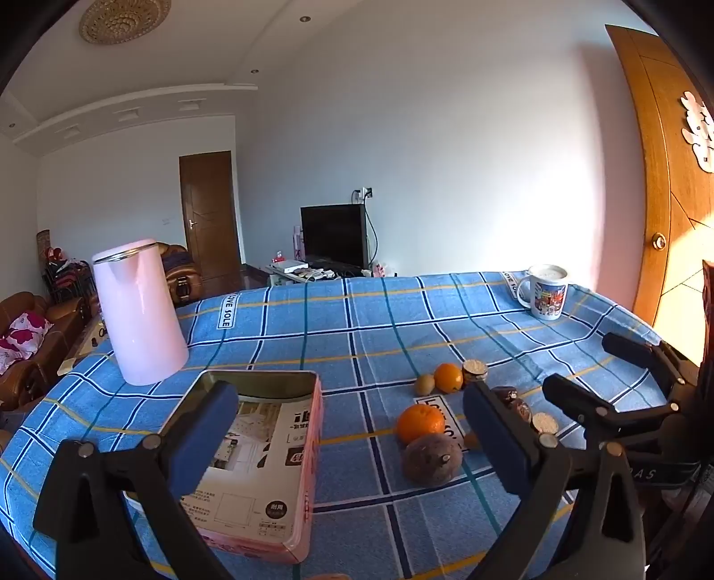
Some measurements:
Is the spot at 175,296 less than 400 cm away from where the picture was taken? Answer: Yes.
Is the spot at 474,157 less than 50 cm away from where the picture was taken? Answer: No.
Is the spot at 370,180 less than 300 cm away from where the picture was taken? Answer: Yes.
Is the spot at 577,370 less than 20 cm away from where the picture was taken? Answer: No.
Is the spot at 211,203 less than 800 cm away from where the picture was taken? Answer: Yes.
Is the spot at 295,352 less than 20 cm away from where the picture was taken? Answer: No.
